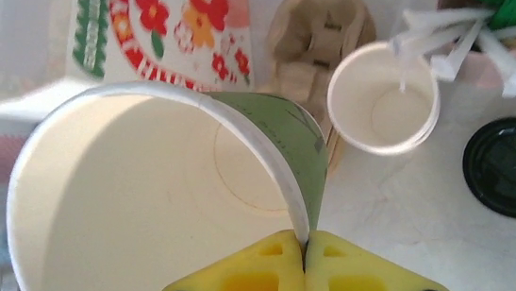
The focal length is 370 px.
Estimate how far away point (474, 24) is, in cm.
32.1
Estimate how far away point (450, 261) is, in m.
0.383
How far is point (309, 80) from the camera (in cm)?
39.1
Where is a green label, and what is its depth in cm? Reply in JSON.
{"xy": [92, 1], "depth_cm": 29.3}
